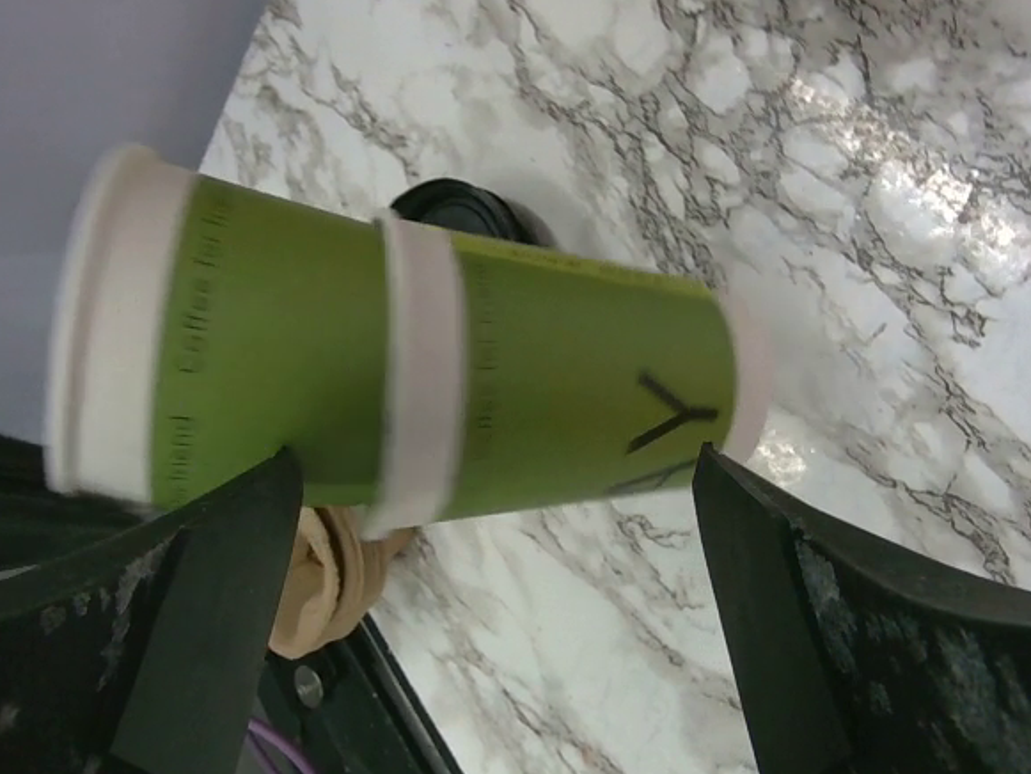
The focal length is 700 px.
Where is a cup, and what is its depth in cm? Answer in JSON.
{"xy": [442, 373], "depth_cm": 14.9}
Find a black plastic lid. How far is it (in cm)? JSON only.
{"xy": [442, 203], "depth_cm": 33.3}
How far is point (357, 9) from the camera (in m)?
0.398
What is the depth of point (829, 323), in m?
0.262
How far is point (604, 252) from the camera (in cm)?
31.7
